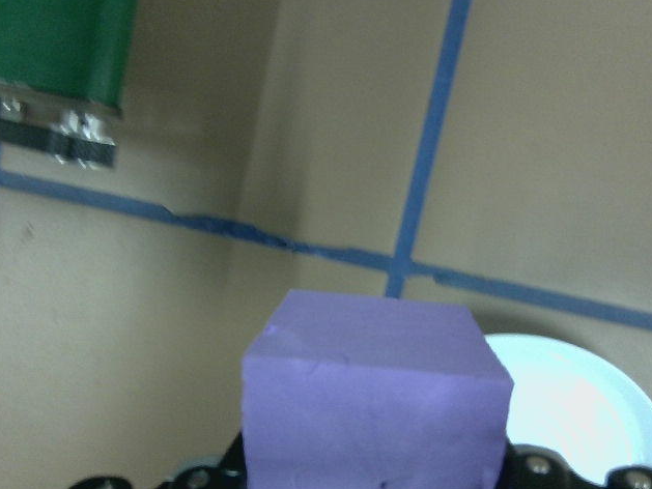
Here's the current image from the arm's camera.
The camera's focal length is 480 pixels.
What's the camera depth reading for point x=506, y=245? -> 26.3cm
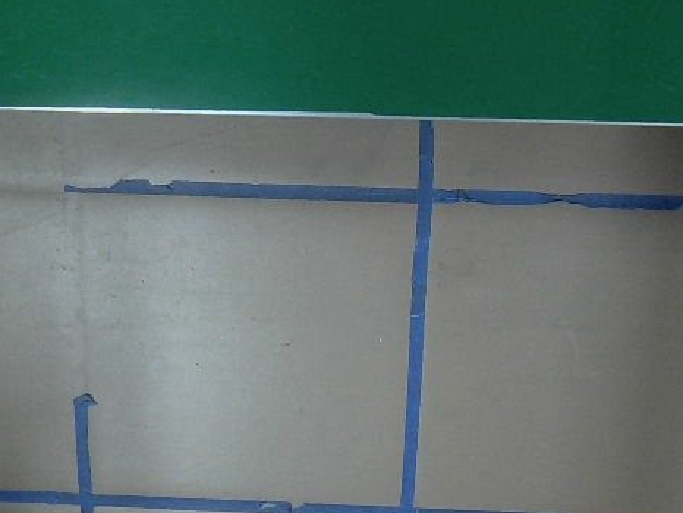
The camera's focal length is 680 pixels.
What's the camera depth reading for point x=40, y=317? -> 49.5cm
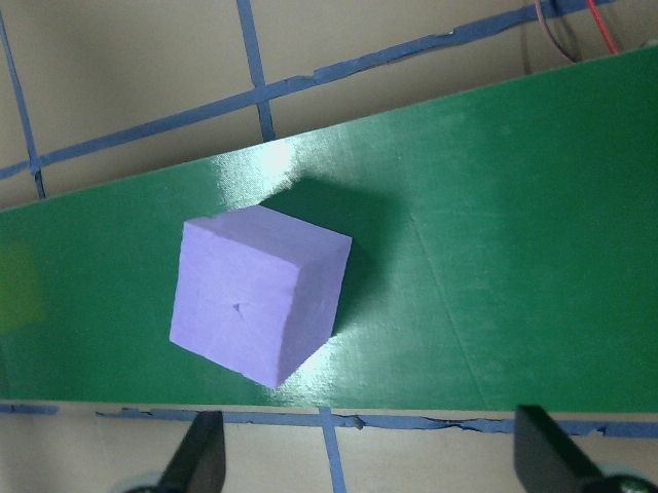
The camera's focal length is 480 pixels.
What's the camera depth reading for point x=87, y=47? -> 37.6cm
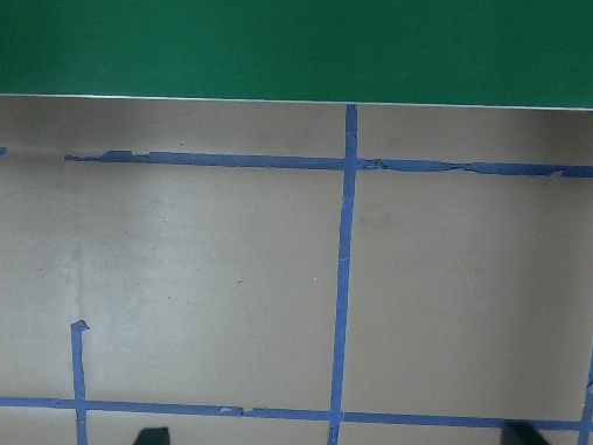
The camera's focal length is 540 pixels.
What's the camera depth reading for point x=305, y=357? -> 50.3cm
